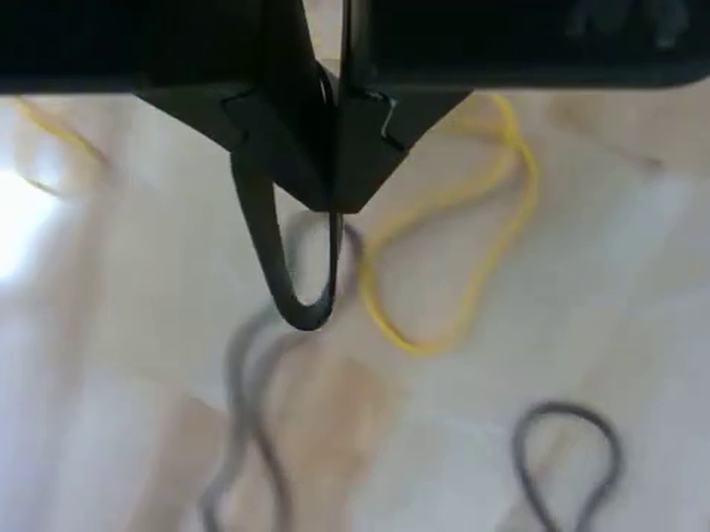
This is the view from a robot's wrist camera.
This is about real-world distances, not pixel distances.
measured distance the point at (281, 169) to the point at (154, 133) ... 12 cm
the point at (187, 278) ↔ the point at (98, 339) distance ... 6 cm
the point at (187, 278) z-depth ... 19 cm
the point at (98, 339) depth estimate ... 21 cm
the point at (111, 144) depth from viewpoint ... 19 cm
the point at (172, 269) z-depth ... 19 cm
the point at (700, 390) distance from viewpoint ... 12 cm
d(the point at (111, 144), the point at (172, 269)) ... 6 cm
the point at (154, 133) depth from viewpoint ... 18 cm
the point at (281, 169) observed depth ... 8 cm
